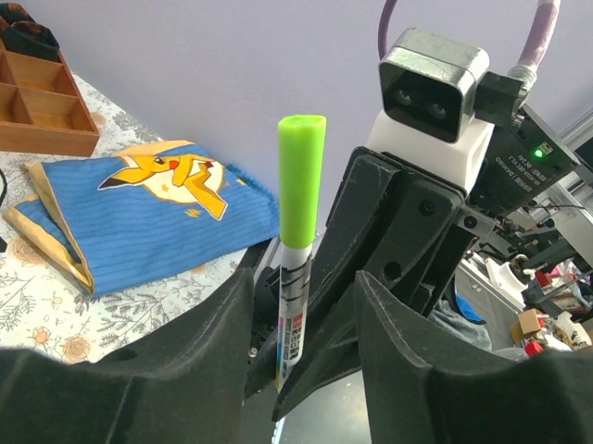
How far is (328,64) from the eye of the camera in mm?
740

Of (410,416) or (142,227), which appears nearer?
(410,416)

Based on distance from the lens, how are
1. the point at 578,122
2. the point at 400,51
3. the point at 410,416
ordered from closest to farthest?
the point at 410,416, the point at 400,51, the point at 578,122

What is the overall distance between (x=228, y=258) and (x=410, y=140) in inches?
21.30

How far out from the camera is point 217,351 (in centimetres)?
8.2

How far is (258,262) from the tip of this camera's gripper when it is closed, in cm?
60.0

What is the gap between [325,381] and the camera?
0.653 feet

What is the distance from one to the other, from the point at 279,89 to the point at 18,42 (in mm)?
429

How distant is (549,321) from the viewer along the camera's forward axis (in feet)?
11.512

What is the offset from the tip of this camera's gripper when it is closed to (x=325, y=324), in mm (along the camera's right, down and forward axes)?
(10, 27, 36)

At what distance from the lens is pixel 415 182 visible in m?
0.184

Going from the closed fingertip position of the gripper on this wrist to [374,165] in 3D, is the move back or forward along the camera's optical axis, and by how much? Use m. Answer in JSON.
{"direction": "forward", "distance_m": 0.042}

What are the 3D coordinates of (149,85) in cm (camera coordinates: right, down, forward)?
(-30.1, -28.1, 83.0)

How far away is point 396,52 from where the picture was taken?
0.175 m

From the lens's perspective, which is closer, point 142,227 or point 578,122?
point 142,227

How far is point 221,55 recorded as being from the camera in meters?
0.771

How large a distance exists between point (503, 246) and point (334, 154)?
0.881 meters

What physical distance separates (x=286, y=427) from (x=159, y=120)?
65.7cm

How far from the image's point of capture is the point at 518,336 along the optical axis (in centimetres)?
336.7

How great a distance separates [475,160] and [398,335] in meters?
0.140

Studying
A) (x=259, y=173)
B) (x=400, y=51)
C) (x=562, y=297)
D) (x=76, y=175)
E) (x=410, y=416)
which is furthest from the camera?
(x=562, y=297)

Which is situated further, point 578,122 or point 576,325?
point 576,325

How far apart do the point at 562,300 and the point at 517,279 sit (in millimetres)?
3488

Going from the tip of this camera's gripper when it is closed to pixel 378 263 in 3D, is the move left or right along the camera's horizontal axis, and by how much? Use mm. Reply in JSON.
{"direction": "right", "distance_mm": 35}

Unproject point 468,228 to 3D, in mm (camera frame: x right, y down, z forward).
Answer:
(85, 3, 192)

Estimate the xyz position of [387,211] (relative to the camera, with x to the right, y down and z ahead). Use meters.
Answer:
(0.045, -0.005, 0.193)

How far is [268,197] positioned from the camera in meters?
0.881
